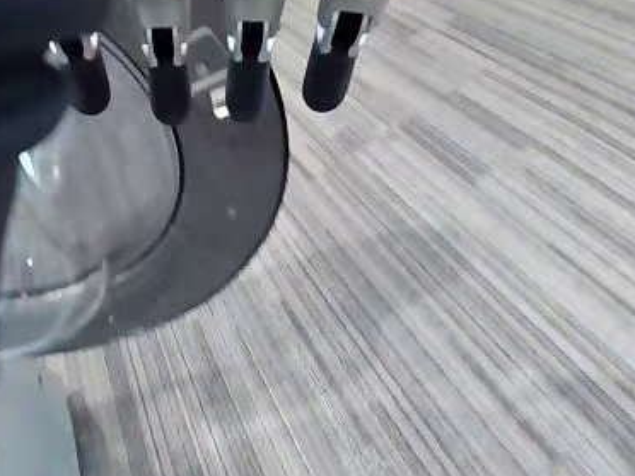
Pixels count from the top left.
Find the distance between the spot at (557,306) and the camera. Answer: 606 millimetres
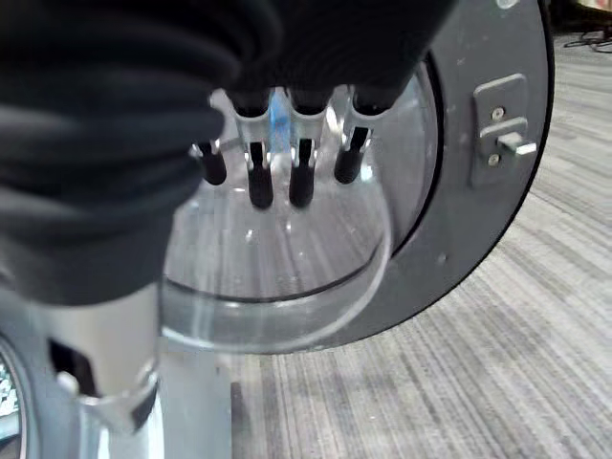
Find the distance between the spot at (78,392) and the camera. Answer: 80 millimetres
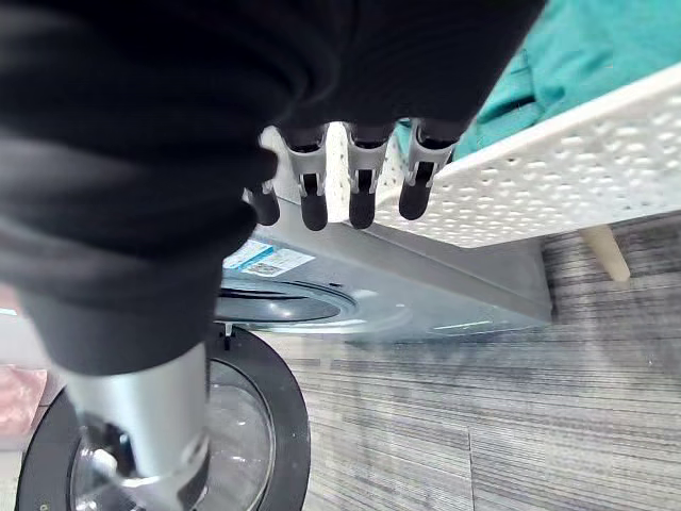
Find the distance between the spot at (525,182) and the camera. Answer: 161 millimetres
